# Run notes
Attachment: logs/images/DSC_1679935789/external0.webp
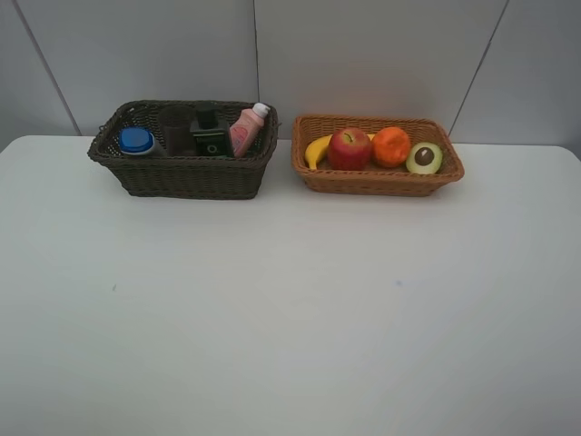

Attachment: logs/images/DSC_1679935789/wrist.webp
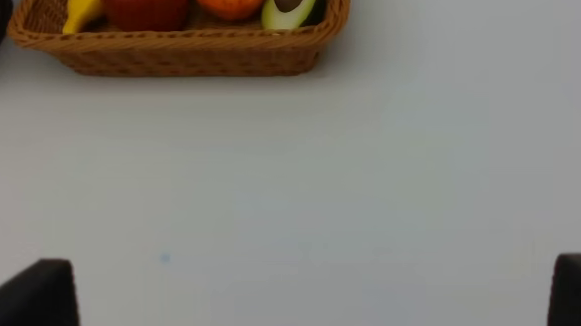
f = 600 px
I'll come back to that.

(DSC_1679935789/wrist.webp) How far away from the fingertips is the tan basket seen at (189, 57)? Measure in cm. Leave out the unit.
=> 42.4
